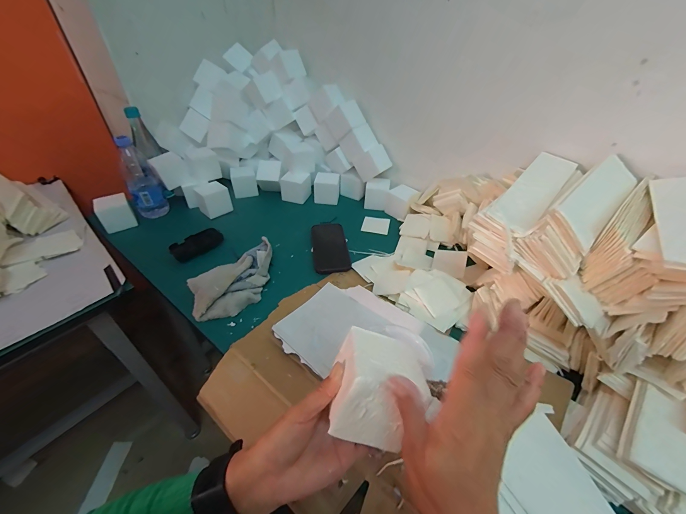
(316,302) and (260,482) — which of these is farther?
(316,302)

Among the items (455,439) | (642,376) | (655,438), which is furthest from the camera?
(642,376)

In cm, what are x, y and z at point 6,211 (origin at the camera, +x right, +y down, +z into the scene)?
(-76.0, -10.3, 66.2)

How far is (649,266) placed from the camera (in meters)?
0.332

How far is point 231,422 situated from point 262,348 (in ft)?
0.364

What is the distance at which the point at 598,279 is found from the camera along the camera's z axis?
0.377 meters

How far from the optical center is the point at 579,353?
0.430m

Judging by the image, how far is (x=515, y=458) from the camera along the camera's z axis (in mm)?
354

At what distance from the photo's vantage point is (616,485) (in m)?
0.336

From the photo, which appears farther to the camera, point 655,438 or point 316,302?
point 316,302

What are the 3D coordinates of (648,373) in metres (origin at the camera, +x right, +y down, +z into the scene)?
(0.374, 0.143, 0.359)

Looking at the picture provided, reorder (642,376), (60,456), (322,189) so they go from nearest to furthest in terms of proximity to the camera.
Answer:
(642,376), (322,189), (60,456)

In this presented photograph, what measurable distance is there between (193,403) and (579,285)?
129.8 centimetres

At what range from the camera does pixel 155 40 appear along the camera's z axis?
75.6 cm

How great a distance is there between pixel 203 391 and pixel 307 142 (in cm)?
72.8

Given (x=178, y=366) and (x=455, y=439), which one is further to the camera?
(x=178, y=366)

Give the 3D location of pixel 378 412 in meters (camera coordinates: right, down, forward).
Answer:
(0.030, 0.131, 0.246)

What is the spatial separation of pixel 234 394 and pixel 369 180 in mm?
627

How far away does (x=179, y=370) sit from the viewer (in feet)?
3.826

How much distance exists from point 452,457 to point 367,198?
27.48 inches

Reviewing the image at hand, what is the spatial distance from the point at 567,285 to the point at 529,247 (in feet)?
0.216

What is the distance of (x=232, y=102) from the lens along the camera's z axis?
806mm

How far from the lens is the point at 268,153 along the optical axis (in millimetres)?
939
